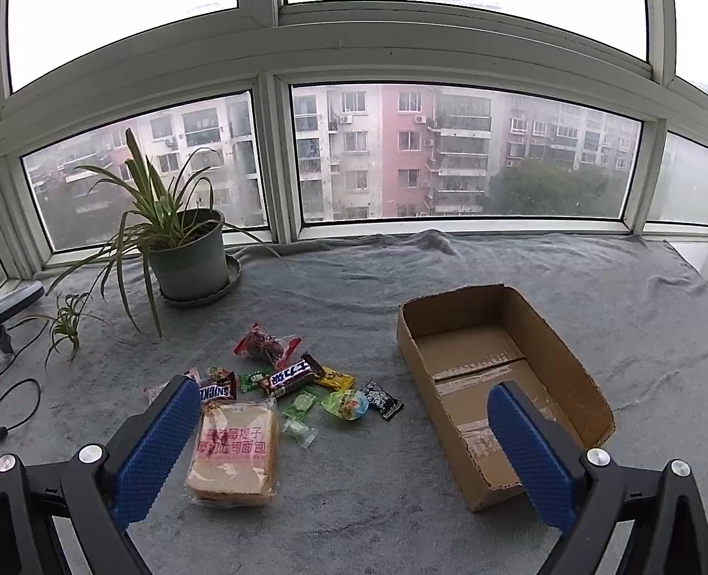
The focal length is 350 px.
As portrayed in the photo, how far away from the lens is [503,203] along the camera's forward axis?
704 millimetres

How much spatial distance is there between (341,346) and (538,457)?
1.266 feet

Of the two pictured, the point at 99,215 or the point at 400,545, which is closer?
the point at 400,545

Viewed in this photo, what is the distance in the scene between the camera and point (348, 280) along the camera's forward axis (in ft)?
1.902

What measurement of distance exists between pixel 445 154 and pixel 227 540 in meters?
0.699

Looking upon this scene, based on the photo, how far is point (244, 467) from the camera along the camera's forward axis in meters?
0.282

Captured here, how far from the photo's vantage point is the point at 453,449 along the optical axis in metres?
0.291

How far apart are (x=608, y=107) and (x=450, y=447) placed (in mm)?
760

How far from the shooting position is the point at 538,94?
0.548 m

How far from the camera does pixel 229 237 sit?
0.684 m

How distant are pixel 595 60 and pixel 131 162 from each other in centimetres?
88.7

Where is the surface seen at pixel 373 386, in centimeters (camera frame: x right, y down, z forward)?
(2.3, 11.5, 39.4)

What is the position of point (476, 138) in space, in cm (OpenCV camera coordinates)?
(24.5, -29.3, 61.8)

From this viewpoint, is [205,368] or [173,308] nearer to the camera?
[205,368]

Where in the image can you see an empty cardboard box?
[498, 377]

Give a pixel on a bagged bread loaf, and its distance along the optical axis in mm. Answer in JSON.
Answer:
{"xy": [235, 448], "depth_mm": 297}

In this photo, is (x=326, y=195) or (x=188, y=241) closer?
(x=188, y=241)

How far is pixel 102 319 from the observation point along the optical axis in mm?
500

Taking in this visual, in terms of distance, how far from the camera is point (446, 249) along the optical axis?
647 millimetres

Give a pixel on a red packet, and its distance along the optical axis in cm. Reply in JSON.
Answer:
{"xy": [267, 346], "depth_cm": 42.0}

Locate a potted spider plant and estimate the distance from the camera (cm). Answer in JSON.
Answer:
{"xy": [187, 253], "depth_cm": 47.1}

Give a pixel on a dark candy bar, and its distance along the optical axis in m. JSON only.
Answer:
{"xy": [292, 376], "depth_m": 0.393}
